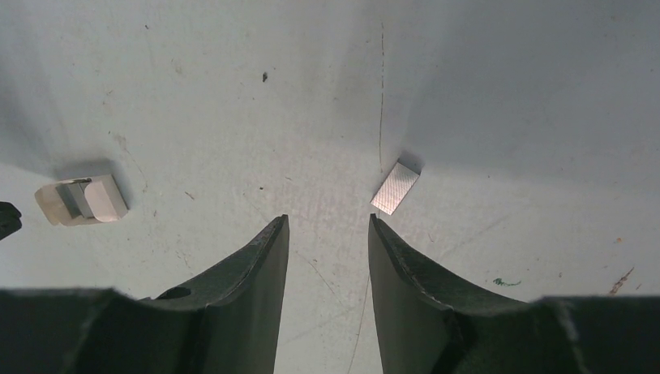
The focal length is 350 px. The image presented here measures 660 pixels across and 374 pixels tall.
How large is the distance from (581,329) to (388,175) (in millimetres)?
140

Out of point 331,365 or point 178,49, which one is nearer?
point 178,49

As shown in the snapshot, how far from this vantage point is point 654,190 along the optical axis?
13.8 centimetres

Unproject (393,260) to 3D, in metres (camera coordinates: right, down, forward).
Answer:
(0.017, 0.020, 0.095)

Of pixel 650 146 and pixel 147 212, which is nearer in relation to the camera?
pixel 650 146

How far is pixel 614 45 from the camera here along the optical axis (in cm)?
12.4

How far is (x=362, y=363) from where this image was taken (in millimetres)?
232

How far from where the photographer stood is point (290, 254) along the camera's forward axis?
21.3 centimetres

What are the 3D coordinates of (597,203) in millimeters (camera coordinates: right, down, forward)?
(114, 7, 147)

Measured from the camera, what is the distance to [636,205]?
14.2 centimetres

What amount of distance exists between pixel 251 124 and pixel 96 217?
141mm

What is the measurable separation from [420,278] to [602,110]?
110mm

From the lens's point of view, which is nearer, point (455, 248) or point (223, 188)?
point (455, 248)

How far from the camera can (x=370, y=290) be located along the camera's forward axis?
0.205 meters

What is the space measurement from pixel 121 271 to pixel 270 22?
232 millimetres

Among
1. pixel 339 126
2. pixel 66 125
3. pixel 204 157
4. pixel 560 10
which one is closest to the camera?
pixel 560 10

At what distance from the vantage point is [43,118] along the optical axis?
235 mm

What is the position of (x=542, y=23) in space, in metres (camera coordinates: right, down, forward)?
(0.079, -0.061, 0.128)

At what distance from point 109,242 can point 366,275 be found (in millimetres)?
202

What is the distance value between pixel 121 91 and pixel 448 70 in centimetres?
18.3

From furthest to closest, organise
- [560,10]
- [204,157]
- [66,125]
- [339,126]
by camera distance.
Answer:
[66,125] > [204,157] > [339,126] > [560,10]

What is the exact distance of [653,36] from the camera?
120mm

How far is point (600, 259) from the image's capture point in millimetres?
156
